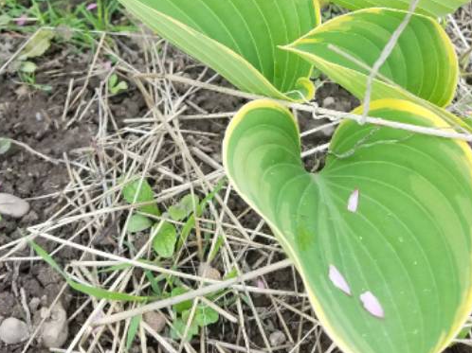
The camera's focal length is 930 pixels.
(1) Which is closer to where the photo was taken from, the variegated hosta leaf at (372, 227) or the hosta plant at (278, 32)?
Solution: the variegated hosta leaf
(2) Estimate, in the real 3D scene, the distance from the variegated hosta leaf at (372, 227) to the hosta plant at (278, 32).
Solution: Close to 14.5 centimetres.
